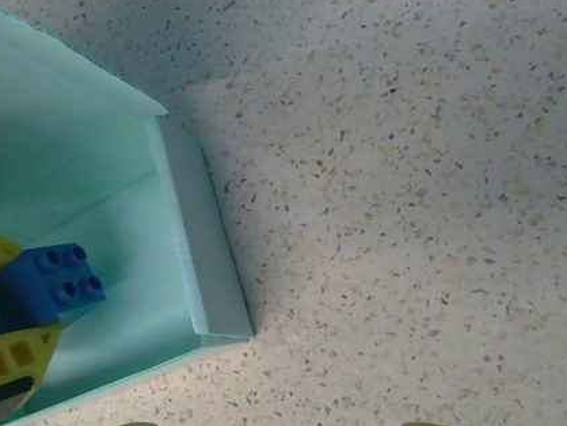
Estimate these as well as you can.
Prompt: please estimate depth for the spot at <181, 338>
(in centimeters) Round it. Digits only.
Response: 25

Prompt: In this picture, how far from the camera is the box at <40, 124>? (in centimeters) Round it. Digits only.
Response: 21

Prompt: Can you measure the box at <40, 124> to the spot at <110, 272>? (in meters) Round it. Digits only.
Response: 0.09

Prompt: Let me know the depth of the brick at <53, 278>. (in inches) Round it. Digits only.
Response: 9

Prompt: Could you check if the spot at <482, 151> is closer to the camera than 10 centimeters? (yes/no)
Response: no

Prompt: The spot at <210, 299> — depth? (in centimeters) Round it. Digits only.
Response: 21

